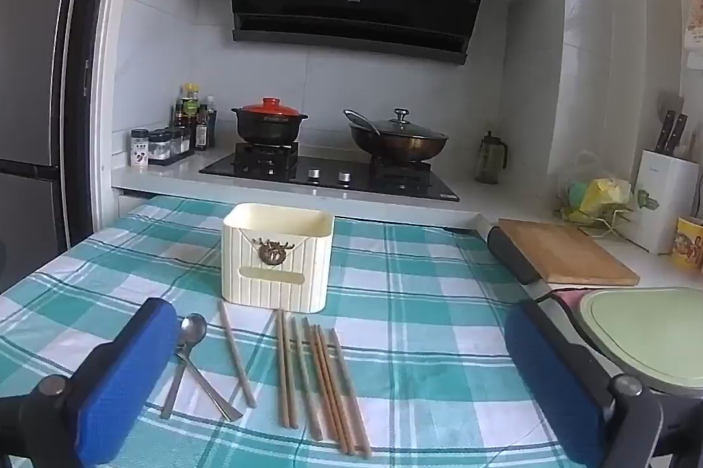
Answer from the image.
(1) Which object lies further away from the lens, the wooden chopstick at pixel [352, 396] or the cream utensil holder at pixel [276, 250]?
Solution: cream utensil holder
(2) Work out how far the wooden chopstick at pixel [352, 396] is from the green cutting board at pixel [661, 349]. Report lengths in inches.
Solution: 16.2
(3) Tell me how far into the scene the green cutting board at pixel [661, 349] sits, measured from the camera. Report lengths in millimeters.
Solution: 357
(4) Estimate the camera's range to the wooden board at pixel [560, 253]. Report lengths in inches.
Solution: 26.9
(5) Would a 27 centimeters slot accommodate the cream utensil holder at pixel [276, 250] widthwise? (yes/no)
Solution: yes
